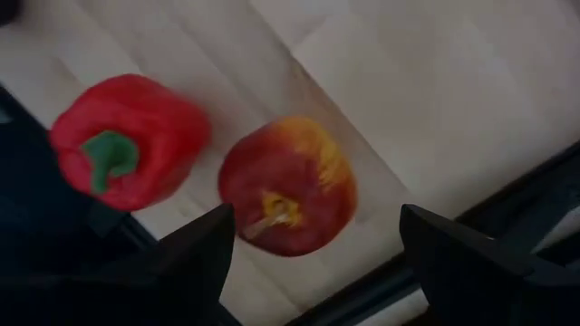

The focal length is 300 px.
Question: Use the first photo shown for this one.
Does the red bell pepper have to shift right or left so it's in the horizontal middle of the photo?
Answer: right

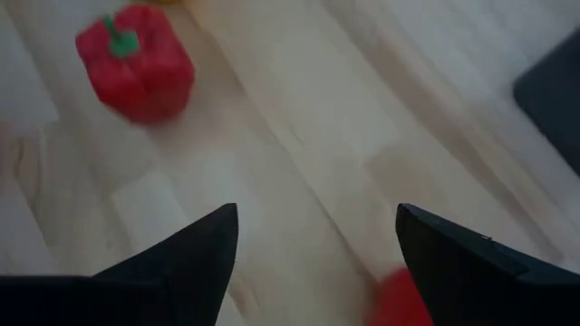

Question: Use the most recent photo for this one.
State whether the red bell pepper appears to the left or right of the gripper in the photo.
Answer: left

